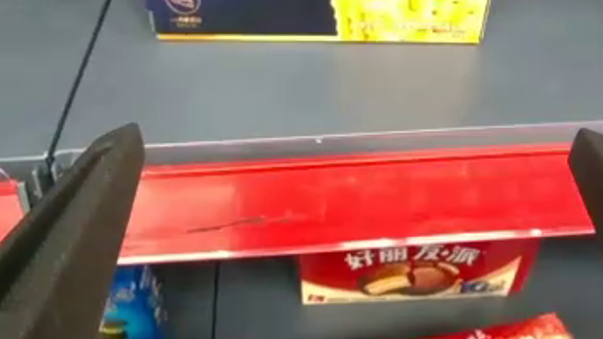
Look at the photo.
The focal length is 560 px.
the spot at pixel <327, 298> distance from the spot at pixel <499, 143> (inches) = 17.4
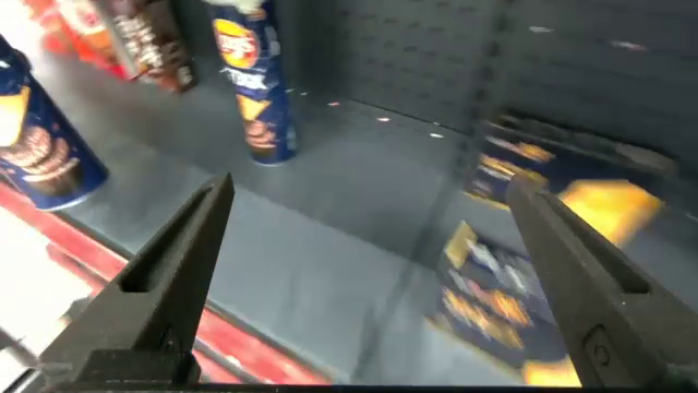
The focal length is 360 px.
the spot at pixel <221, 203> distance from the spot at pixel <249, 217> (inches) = 11.7
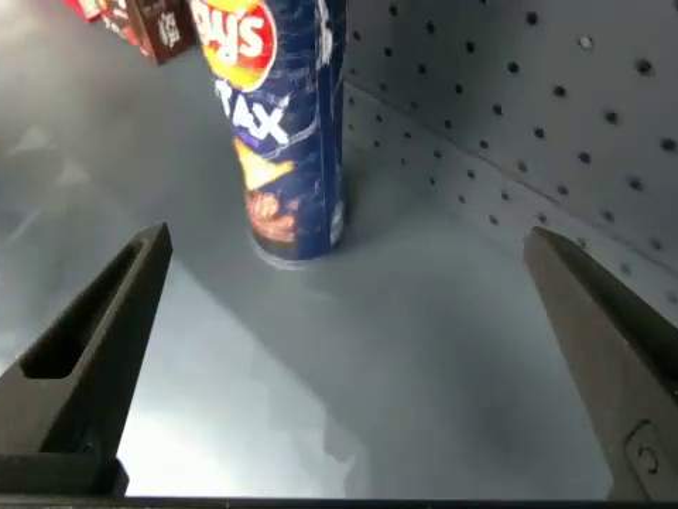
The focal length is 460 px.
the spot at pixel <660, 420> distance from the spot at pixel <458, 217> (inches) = 11.2
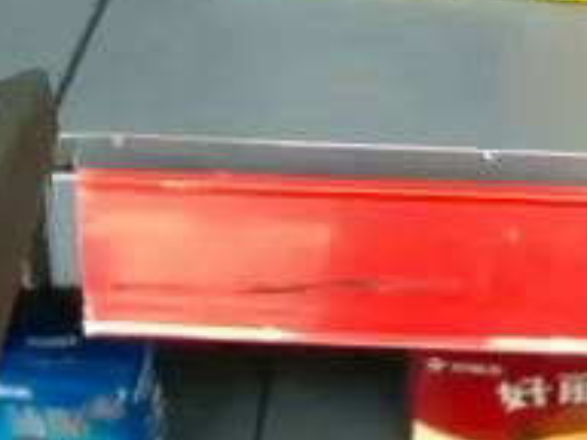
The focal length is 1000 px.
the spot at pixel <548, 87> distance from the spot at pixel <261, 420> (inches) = 18.0
